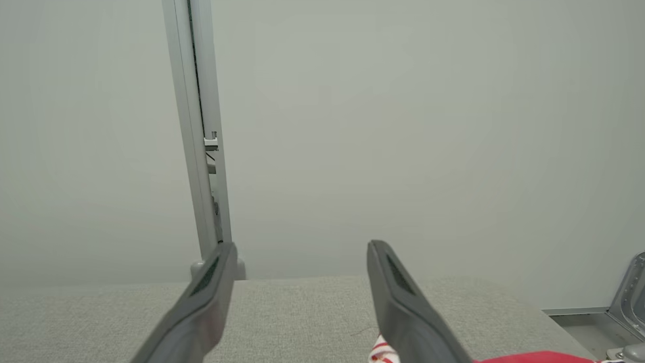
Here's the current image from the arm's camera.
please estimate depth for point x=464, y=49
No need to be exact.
It's about 579 millimeters away.
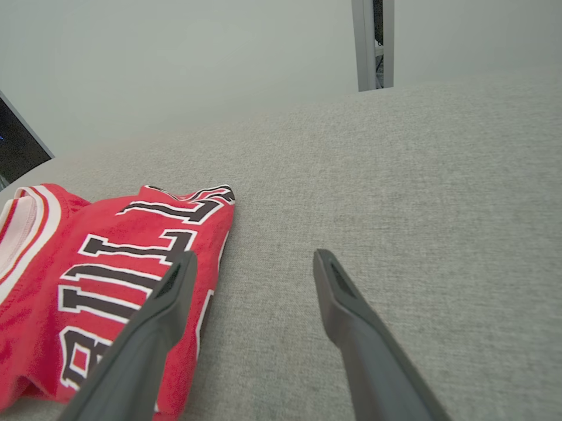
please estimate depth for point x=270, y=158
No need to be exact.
It's about 265 millimeters away.
